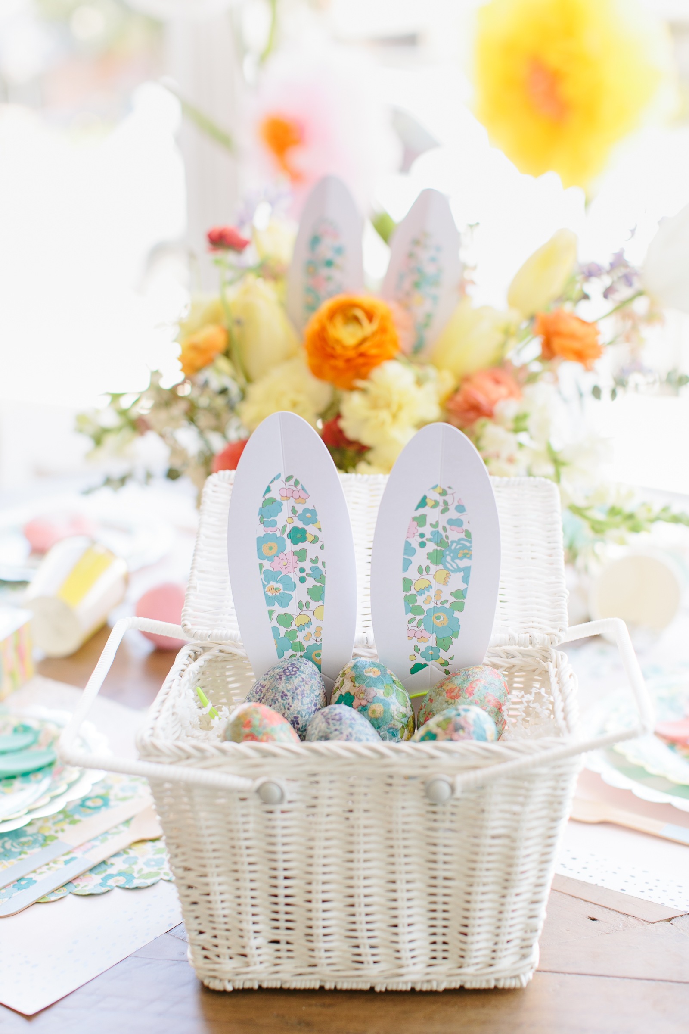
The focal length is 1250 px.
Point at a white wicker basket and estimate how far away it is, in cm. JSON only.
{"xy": [358, 805], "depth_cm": 63.2}
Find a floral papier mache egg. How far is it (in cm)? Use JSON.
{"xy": [469, 693], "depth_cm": 71.1}
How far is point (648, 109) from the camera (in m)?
0.95
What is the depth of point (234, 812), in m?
0.63
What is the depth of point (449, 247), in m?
0.97
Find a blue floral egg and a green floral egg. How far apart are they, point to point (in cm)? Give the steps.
Blue floral egg: at (459, 725), depth ≈ 65.6 cm
Green floral egg: at (376, 698), depth ≈ 70.5 cm
Offset in the image plane ≈ 4.3 cm
Depth offset = 70.5 − 65.6 = 4.9 cm
Distance = √(offset in the image plane² + depth offset²) = √(4.3² + 4.9²) = 6.5 cm
